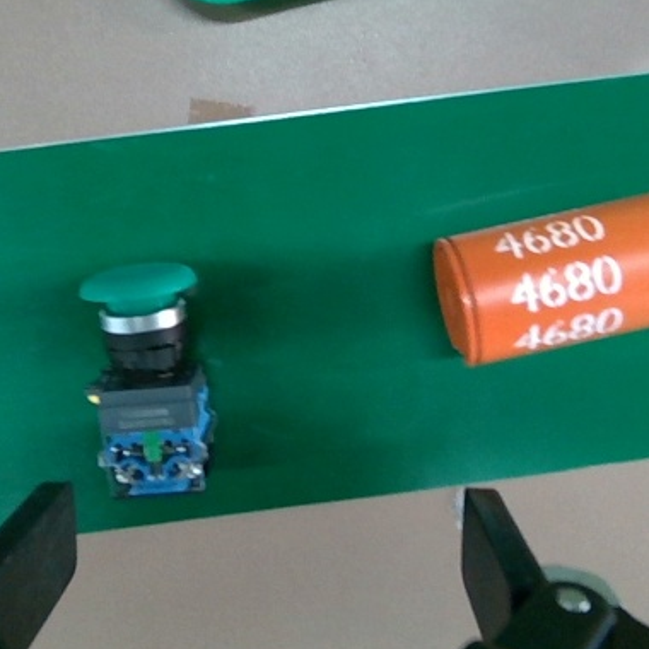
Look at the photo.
Tell me how to nudge the arm so it's aiming right at the cylinder at (608, 268). (in cm)

Right by 10.1 centimetres and up by 5.3 centimetres.

Tell me how to nudge the arm so it's aiming right at the green button at (140, 289). (in cm)

Left by 4.6 centimetres and up by 4.5 centimetres.

find the forward offset of the green button at (140, 289) from the fingertips along the gripper's pointing direction
(in cm)

5.5 centimetres.

How much approach distance remains between the fingertips and the cylinder at (608, 268) in cm?

4.6 centimetres.

